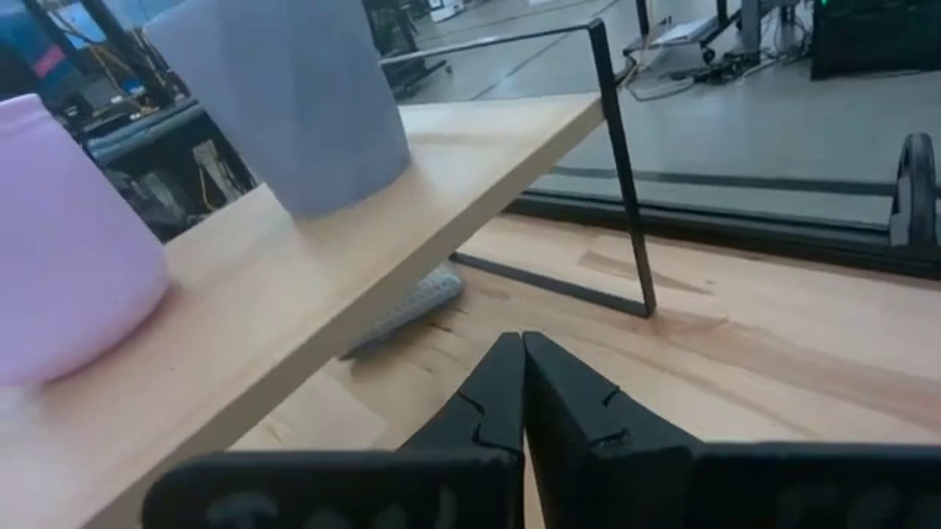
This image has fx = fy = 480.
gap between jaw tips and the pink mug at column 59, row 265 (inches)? 6.9 inches
